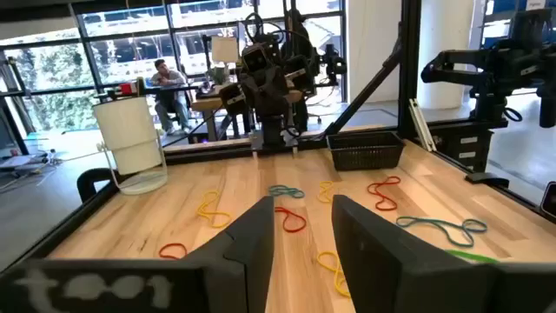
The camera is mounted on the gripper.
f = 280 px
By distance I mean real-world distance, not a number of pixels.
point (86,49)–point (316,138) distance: 4.39 m
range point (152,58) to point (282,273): 4.27 m
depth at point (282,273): 0.34 m
